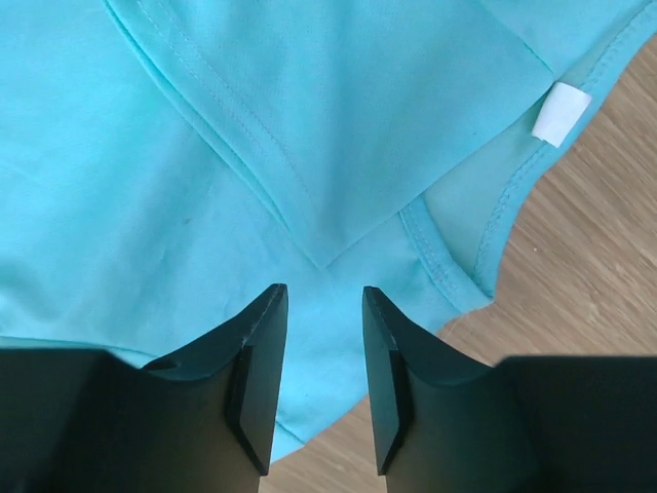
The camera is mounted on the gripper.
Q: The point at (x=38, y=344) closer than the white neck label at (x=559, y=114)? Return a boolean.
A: False
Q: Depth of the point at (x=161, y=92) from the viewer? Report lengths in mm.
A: Approximately 182 mm.
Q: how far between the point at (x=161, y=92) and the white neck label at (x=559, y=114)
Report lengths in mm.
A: Approximately 182 mm.
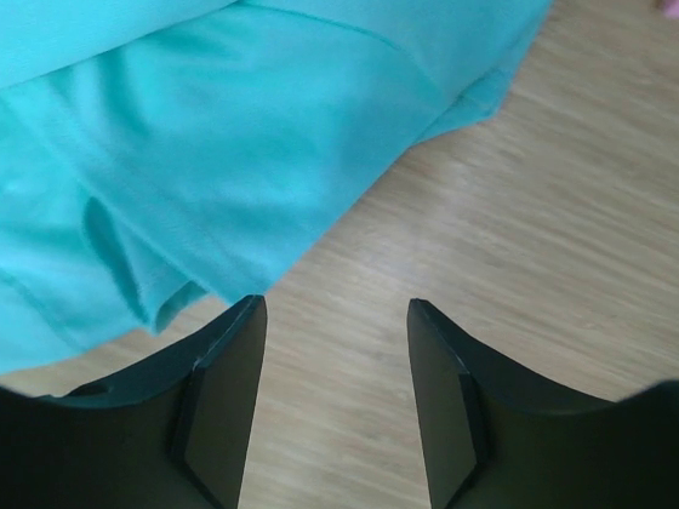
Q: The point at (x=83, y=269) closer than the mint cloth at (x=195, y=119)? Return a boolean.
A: False
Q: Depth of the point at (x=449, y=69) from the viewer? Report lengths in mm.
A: Approximately 176 mm.
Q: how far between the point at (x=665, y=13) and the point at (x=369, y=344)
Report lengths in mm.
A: Approximately 191 mm.
